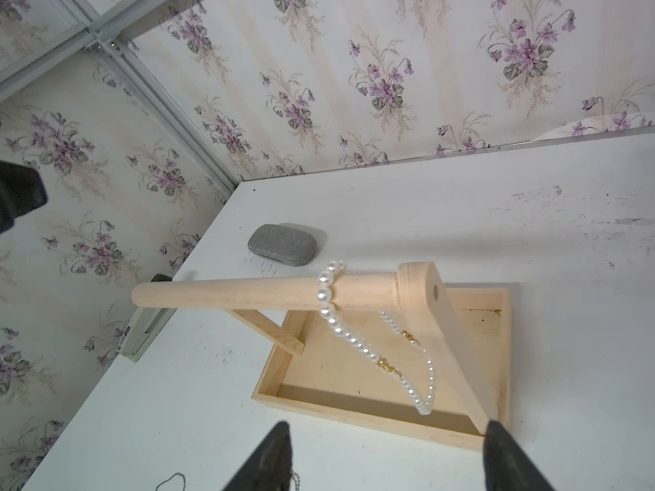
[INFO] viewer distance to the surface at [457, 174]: 0.539 meters
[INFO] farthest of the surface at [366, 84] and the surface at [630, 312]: the surface at [366, 84]
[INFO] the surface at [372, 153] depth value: 0.703 meters
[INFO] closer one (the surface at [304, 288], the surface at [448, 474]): the surface at [304, 288]
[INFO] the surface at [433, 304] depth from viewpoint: 0.144 meters
